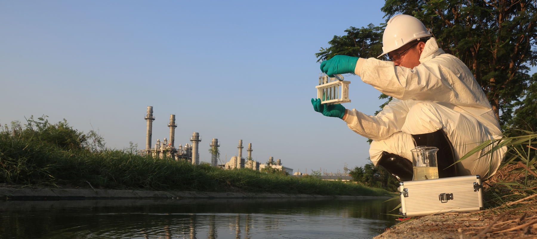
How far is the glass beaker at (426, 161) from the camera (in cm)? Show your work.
Edges: (423, 145), (423, 179)
Physical size ≈ 19.8 cm
Size in pixels = 179 - 145 = 34 px
Focal length ≈ 400 px
Distance from the camera = focal length * physical size / size in pixels = 400 * 19.8 / 34 = 232.9 cm
